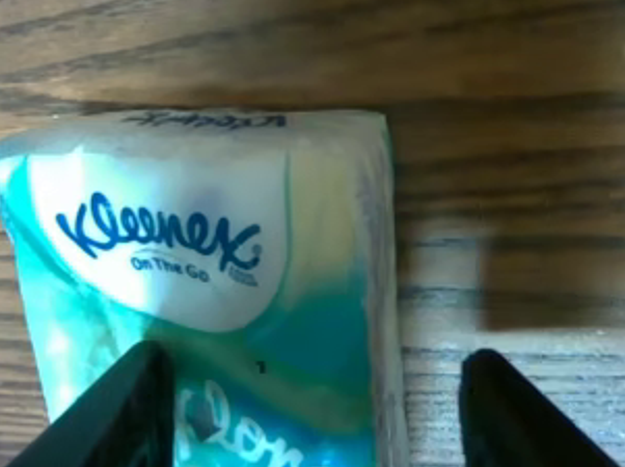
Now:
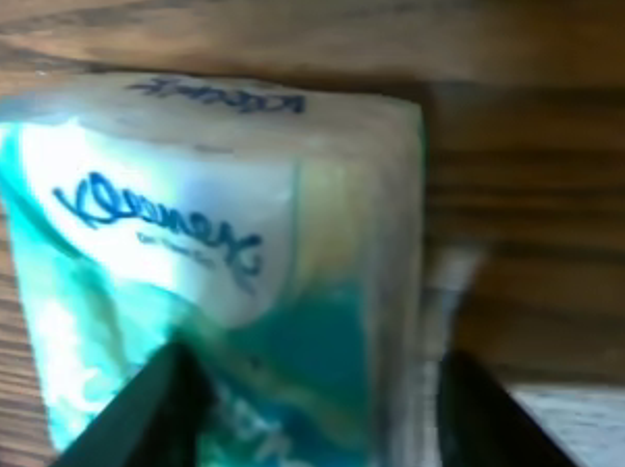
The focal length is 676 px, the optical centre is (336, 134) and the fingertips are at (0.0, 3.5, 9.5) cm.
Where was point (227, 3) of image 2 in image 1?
[234, 40]
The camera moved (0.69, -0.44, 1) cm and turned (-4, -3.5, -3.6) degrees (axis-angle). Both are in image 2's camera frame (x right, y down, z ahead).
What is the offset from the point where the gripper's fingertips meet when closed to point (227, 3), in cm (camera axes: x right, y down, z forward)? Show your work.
In image 1: (234, 40)
Lens distortion: small
Without the rotation = (234, 40) rotated by (4, 3.5, 3.6) degrees = (282, -13)
Disparity in x = 282 − 227 = 55 px
Pixels from centre = 282 − 336 = -54 px
Depth = (focal length × move right − pixels from centre × move ahead) / disparity = (676 × 0.69 − (-54) × 1) / 55 = (466.44 − (-54)) / 55 = 520.44 / 55 = 9.5 cm
Right of the camera = (x − centre x) × depth / focal length = (227 − 336) × 9.5 / 676 = -1.5 cm
Down from the camera = (y − centre y) × depth / focal length = (3 − 134) × 9.5 / 676 = -1.8 cm
Offset = (right, down, depth) − fingertips = (-1.5, -1.8, 9.5) − (0.0, 3.5, 9.5) = (-1.5, -5.3, 0.0) cm
Would closing now pinch that exact spot? no
